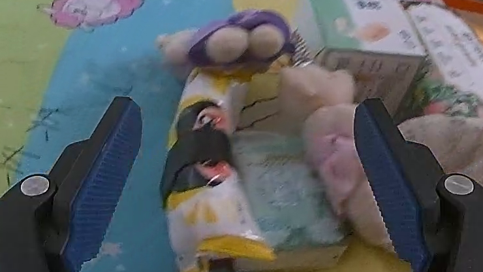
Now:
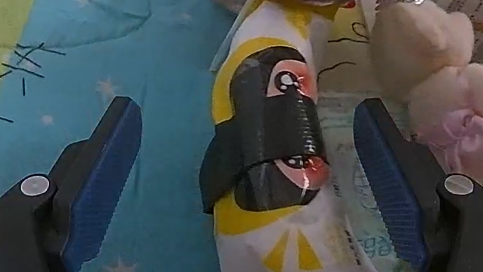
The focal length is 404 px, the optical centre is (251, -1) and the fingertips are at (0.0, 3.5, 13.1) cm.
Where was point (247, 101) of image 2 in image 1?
[184, 133]
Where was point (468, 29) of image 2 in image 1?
[347, 81]
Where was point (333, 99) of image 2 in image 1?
[250, 135]
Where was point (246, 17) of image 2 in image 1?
[188, 84]
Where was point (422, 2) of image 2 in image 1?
[305, 65]
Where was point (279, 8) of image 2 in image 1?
[208, 77]
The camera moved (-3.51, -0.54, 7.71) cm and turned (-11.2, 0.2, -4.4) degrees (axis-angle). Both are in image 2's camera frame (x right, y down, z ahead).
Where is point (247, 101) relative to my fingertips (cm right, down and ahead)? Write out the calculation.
Match in image 1: (184, 133)
Lens distortion: too large to triangulate
Estimated depth ≈ 11.6 cm
Right of the camera = (x - centre x) × depth / focal length = (247 - 251) × 11.6 / 404 = -0.1 cm
Down from the camera = (y - centre y) × depth / focal length = (101 - (-1)) × 11.6 / 404 = 2.9 cm
From the fingertips = (right, down, depth) - fingertips = (-0.1, 2.9, 11.6) - (0.0, 3.5, 13.1) = (-0.1, -0.6, -1.5) cm
Between the fingers? yes
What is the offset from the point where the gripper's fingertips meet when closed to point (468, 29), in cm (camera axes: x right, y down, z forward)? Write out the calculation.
Match in image 1: (347, 81)
Lens distortion: too large to triangulate
Estimated depth ≈ 13.8 cm
Right of the camera ≈ 8.3 cm
Down from the camera ≈ 1.2 cm
From the fingertips = (right, down, depth) - fingertips = (8.3, 1.2, 13.8) - (0.0, 3.5, 13.1) = (8.3, -2.3, 0.7) cm
Between the fingers? no
